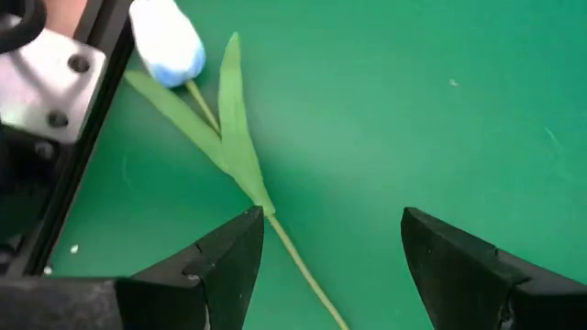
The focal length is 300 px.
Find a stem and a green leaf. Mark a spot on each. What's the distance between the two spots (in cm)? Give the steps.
Stem: at (282, 234), depth ≈ 22.2 cm
Green leaf: at (171, 106), depth ≈ 20.6 cm
Offset across the image ≈ 11.9 cm
Depth offset = 22.2 − 20.6 = 1.6 cm
Distance = √(offset across the image² + depth offset²) = √(11.9² + 1.6²) = 12.0 cm
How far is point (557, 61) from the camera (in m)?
0.246
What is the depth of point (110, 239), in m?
0.207
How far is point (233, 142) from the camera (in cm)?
20.8
